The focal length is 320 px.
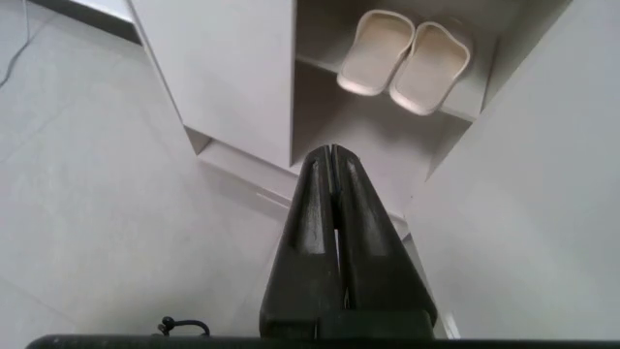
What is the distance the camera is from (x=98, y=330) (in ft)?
1.950

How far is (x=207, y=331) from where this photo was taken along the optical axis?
0.581 meters

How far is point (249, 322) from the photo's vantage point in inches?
23.20

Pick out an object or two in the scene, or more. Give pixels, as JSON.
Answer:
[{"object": "open door", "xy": [543, 194]}]

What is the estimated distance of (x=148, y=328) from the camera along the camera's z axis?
23.30 inches
